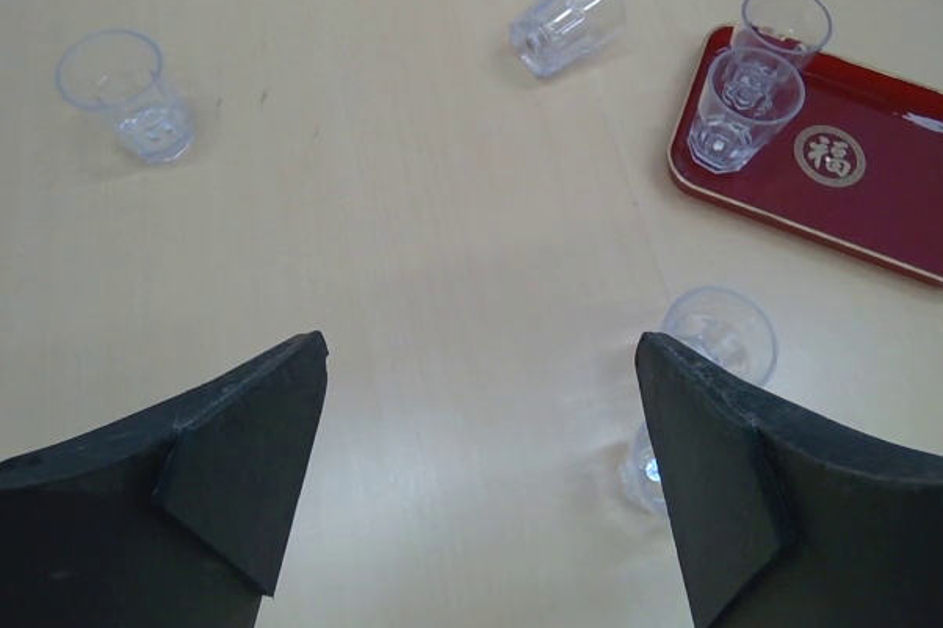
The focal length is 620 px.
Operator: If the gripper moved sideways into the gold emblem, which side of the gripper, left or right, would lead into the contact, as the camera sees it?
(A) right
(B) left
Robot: (A)
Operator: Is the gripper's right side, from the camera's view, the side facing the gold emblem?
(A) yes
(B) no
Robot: (A)
